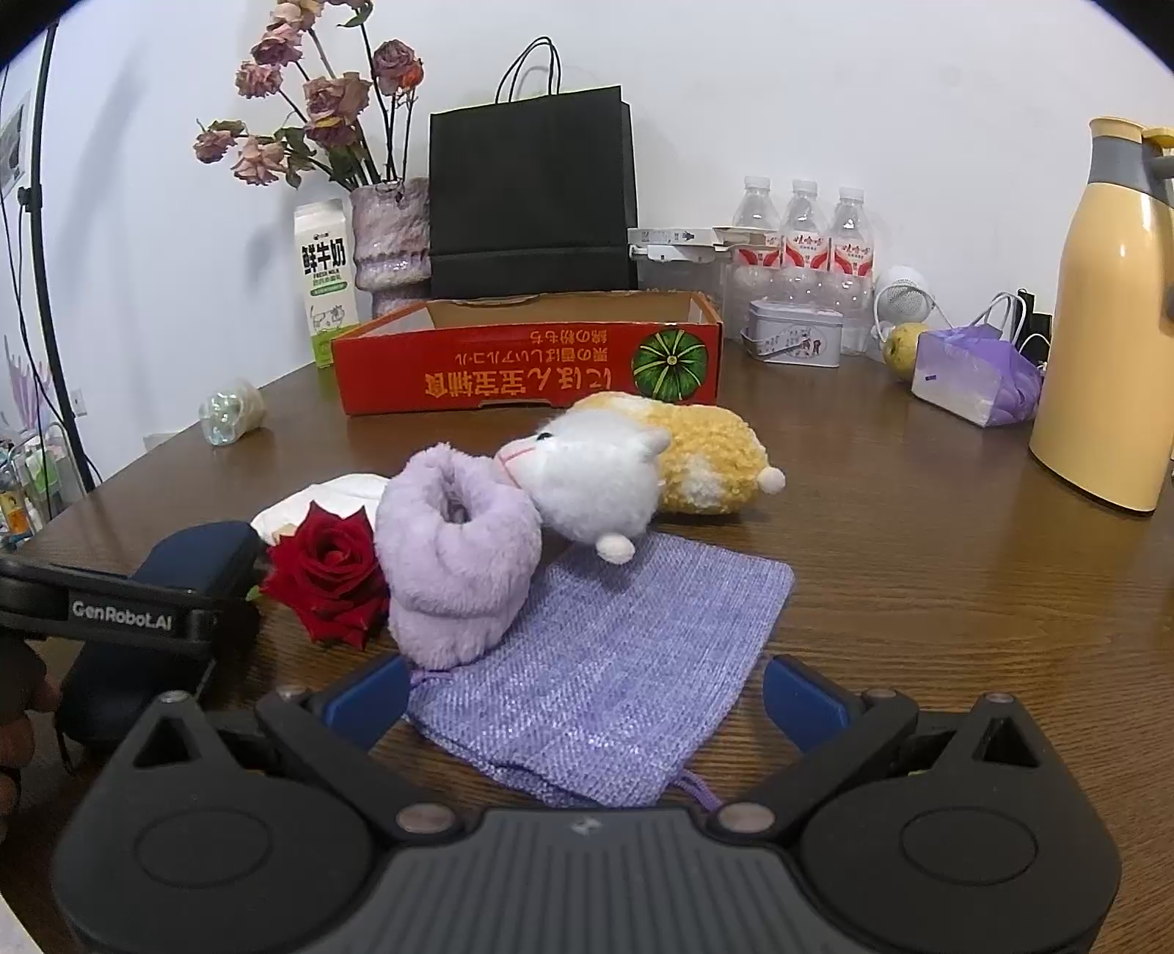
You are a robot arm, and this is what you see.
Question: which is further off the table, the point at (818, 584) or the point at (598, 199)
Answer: the point at (598, 199)

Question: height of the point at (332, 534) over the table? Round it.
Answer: ~4 cm

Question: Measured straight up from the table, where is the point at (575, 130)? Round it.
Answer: ~27 cm

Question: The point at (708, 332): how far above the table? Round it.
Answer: ~6 cm

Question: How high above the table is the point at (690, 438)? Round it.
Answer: ~5 cm

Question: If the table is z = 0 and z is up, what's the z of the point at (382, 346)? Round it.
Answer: ~6 cm

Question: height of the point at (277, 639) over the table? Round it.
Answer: ~0 cm

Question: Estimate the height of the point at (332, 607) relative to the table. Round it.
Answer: ~2 cm

